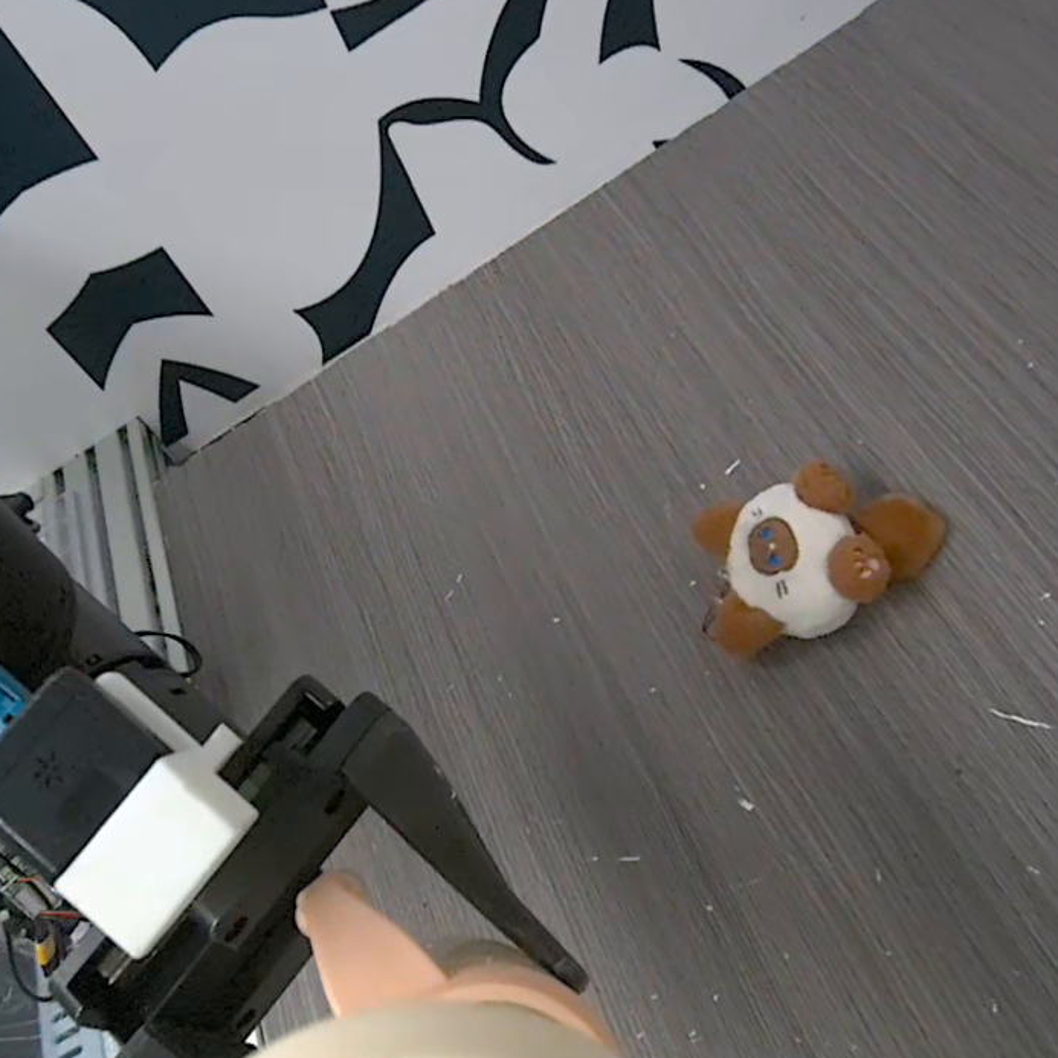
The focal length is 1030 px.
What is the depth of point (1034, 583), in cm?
45.8
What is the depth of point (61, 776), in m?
0.19
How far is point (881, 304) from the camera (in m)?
0.56
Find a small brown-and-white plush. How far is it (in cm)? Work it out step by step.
Position in the image: (817, 554)
Endpoints: (727, 588), (923, 502)
Size in pixels = sqrt((923 - 727)^2 + (588 - 502)^2) = 214 px
Real size ≈ 10.1 cm
Distance = focal length * real size / size in pixels = 1030 * 10.1 / 214 = 48.6 cm
